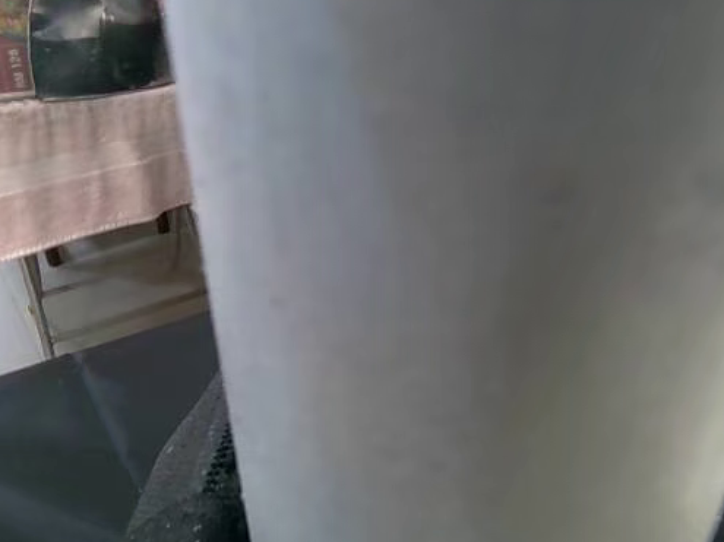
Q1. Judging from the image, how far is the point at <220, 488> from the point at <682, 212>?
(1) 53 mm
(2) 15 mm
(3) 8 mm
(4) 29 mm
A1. 1

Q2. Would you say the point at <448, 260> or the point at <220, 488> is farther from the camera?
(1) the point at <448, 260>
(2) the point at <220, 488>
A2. 2

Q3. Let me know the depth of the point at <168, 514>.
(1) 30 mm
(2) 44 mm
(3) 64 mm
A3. 3

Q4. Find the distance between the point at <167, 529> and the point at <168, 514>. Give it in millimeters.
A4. 2 mm

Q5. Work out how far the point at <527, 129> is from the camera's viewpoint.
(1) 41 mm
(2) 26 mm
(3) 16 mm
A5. 1

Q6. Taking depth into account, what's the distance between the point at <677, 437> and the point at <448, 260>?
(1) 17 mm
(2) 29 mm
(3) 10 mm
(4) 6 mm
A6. 2

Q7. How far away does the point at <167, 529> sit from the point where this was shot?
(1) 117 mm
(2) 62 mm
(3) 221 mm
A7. 2

